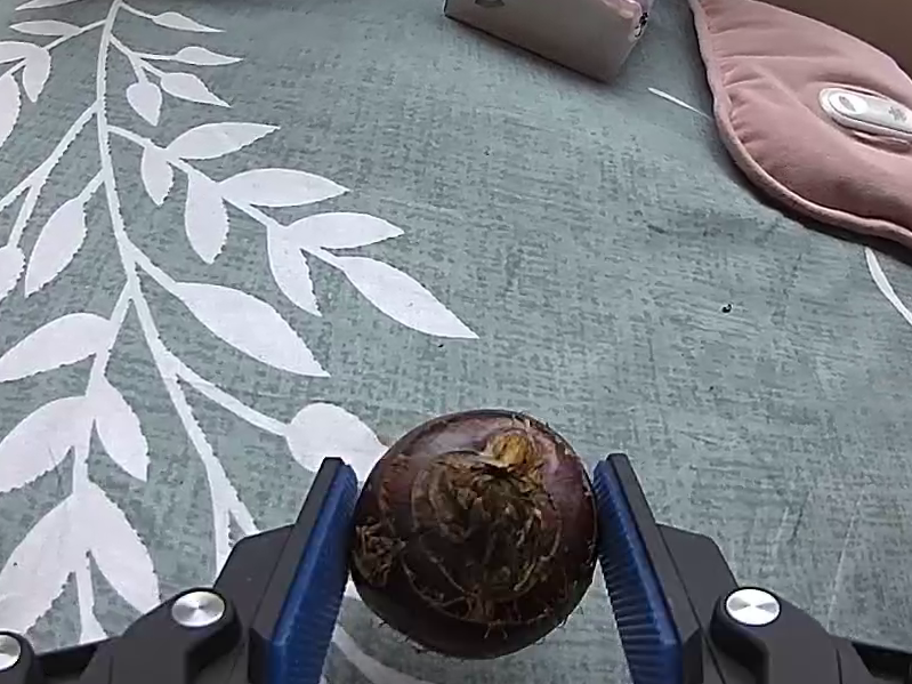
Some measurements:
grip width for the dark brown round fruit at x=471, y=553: 3.9 cm
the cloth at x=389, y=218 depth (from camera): 21.2 cm
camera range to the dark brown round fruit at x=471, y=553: 10.1 cm
